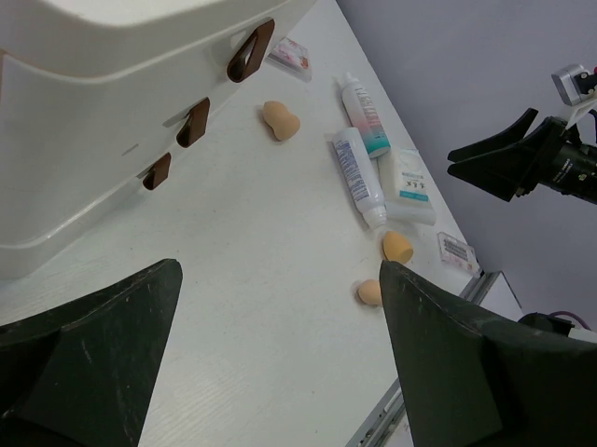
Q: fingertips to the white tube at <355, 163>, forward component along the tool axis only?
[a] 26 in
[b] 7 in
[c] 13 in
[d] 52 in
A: c
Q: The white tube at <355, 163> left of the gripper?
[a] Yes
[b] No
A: b
